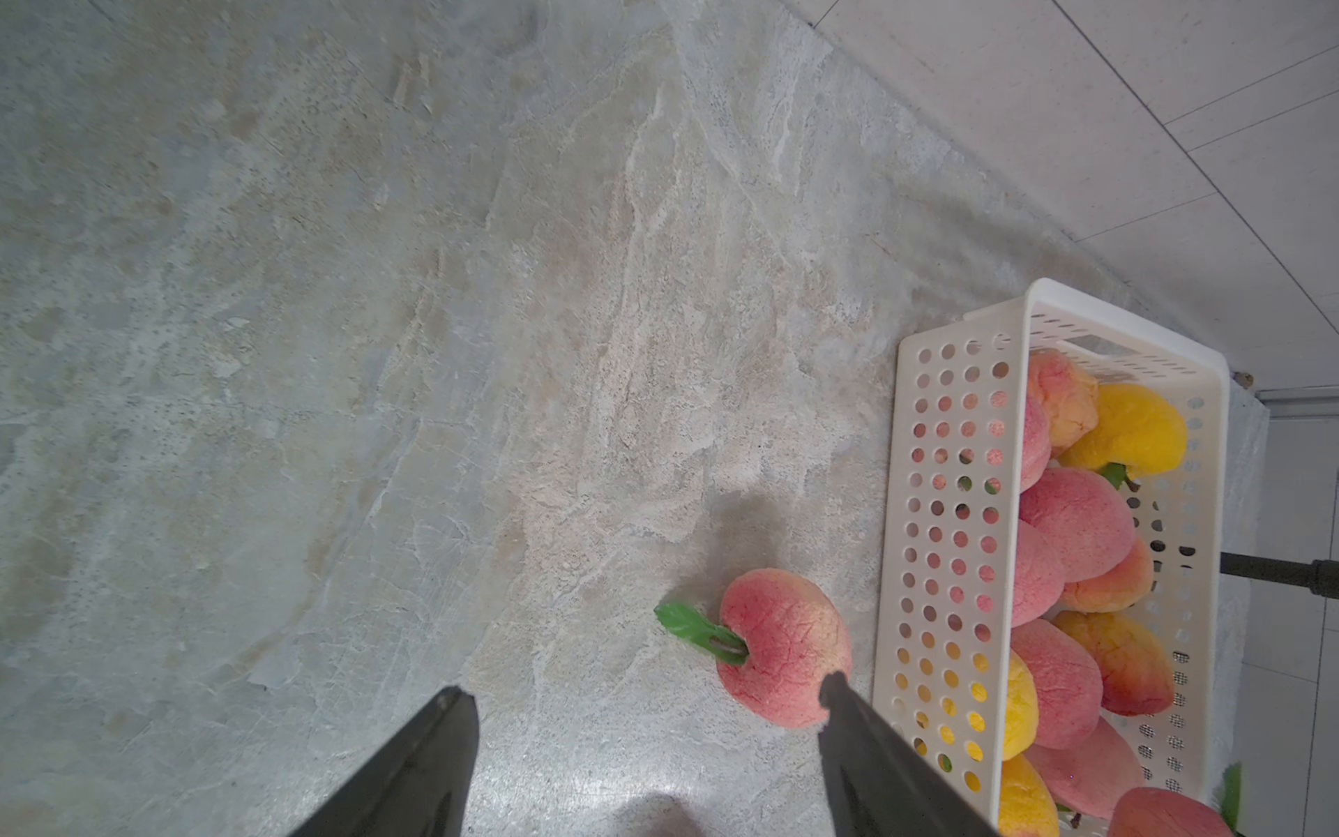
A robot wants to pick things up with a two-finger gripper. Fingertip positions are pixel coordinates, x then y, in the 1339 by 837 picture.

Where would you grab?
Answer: [[743, 732], [797, 550]]

